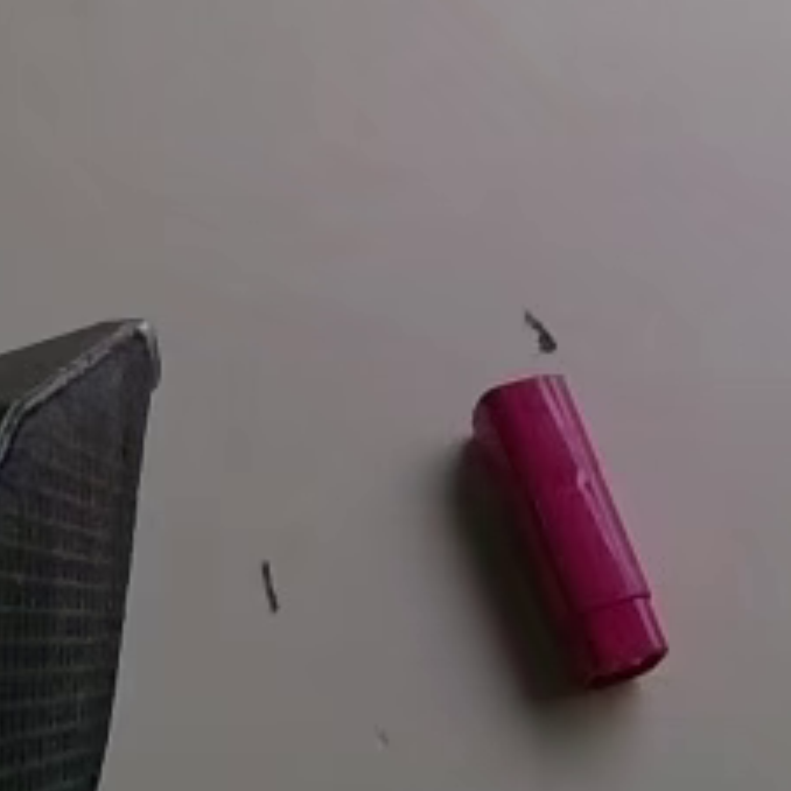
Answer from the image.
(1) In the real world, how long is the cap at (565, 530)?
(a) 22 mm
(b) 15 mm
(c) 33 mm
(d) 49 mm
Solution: (c)
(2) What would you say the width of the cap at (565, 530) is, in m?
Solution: 0.011 m
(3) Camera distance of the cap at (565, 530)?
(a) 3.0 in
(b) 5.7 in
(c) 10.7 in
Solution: (b)
